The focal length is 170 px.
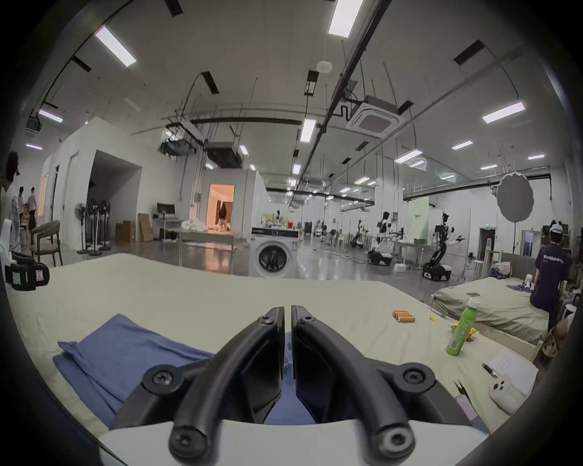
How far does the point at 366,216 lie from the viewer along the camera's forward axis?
8315 mm

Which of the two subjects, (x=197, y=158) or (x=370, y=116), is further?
(x=197, y=158)

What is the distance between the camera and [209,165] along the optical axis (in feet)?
22.012

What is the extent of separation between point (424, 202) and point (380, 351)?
5.382 meters

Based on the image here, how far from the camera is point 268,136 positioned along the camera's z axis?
7.452 metres

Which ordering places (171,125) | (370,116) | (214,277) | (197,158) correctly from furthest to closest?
(197,158)
(171,125)
(370,116)
(214,277)

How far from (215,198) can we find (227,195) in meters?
0.641

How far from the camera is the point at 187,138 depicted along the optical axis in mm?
5259

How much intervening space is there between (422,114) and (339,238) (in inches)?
243.86

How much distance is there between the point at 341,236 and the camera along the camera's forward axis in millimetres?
7997

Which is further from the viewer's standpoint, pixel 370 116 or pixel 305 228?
pixel 305 228

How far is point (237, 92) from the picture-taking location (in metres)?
4.369

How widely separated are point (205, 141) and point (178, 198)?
96.45 inches

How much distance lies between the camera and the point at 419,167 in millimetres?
7196

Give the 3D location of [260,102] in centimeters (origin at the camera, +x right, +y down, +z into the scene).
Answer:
(-110.5, -466.2, 492.4)

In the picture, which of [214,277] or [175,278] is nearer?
[175,278]

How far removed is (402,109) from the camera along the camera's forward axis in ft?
13.288

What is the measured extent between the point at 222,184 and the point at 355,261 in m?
5.862

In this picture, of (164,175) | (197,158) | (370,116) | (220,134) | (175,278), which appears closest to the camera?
(175,278)

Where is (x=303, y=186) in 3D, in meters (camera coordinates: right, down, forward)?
(0.578, -2.367, 8.514)

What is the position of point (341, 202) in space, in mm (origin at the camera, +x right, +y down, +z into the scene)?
(2476, -1529, 8288)

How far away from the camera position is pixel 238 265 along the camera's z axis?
340.8 cm

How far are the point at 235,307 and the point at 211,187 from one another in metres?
7.276
